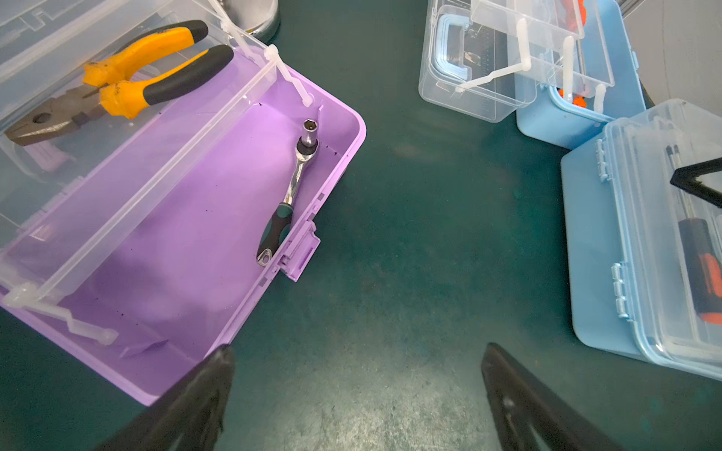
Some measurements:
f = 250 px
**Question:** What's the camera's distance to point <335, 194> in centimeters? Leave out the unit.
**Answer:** 29.9

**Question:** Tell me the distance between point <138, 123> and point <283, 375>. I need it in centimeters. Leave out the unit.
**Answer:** 24.3

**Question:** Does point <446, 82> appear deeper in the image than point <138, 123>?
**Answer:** Yes

